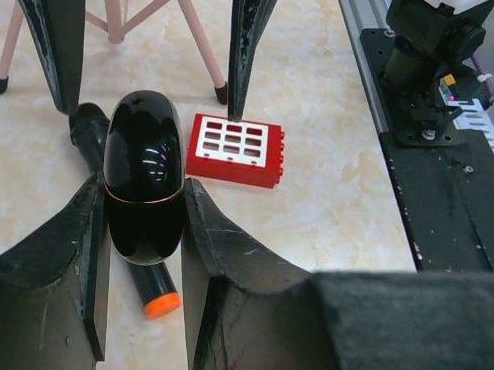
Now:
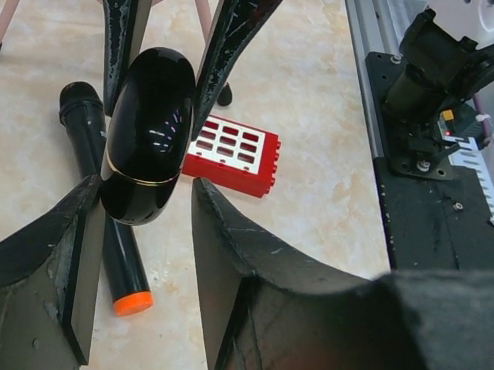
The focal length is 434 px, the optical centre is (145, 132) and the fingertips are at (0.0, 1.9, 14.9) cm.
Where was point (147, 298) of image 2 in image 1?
[175, 299]
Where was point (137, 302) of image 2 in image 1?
[166, 304]
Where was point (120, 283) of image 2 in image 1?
[147, 287]
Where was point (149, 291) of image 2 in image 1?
[176, 292]
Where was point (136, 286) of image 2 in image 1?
[162, 289]
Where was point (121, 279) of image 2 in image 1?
[148, 283]
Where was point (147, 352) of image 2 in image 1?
[179, 351]
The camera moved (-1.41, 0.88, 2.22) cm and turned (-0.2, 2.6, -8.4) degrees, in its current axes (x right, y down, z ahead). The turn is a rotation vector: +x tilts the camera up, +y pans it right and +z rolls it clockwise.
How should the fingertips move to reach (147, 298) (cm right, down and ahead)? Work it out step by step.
Match in image 1: (175, 299)
Lens distortion: small
Without the rotation = (175, 299) rotated by (0.2, -2.6, 8.4) degrees = (131, 298)
Parallax in x = 131 − 147 = -16 px
Pixels from centre = 131 − 145 = -14 px
Depth = (focal length × move right − pixels from centre × move ahead) / parallax = (434 × (-1.41) − (-14) × 2.22) / (-16) = (-611.94 − (-31.08)) / (-16) = -580.86 / (-16) = 36.3 cm
Right of the camera = (x − centre x) × depth / focal length = (147 − 145) × 36.3 / 434 = 0.2 cm
Down from the camera = (y − centre y) × depth / focal length = (298 − 132) × 36.3 / 434 = 13.9 cm
Offset = (right, down, depth) − fingertips = (0.2, 13.9, 36.3) − (0.0, 1.9, 14.9) = (0.2, 12.0, 21.4) cm
Would the fingertips close on that exact spot? no
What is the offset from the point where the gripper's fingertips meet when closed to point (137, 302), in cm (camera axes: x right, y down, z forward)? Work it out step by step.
Match in image 1: (166, 304)
Lens distortion: small
Without the rotation = (166, 304) rotated by (0.2, -2.6, 8.4) degrees = (121, 302)
Parallax in x = 121 − 137 = -16 px
Pixels from centre = 121 − 145 = -24 px
Depth = (focal length × move right − pixels from centre × move ahead) / parallax = (434 × (-1.41) − (-24) × 2.22) / (-16) = (-611.94 − (-53.28)) / (-16) = -558.66 / (-16) = 34.9 cm
Right of the camera = (x − centre x) × depth / focal length = (137 − 145) × 34.9 / 434 = -0.6 cm
Down from the camera = (y − centre y) × depth / focal length = (302 − 132) × 34.9 / 434 = 13.7 cm
Offset = (right, down, depth) − fingertips = (-0.6, 13.7, 34.9) − (0.0, 1.9, 14.9) = (-0.6, 11.8, 20.0) cm
Would the fingertips close on that exact spot? no
